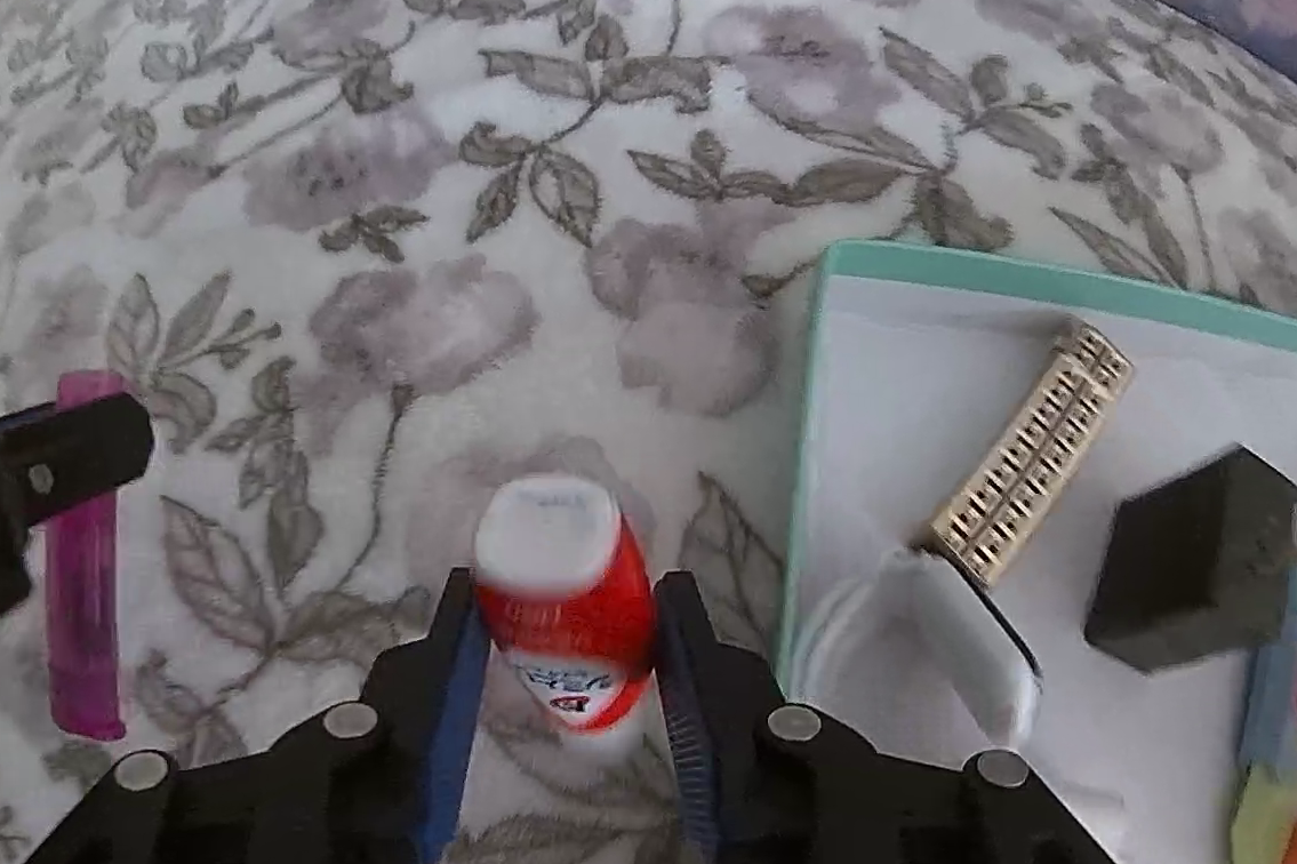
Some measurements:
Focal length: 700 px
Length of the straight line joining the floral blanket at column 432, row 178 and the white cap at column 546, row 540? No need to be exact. 16cm
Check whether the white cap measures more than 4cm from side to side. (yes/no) No
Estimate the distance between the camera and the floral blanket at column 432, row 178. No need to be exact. 22cm
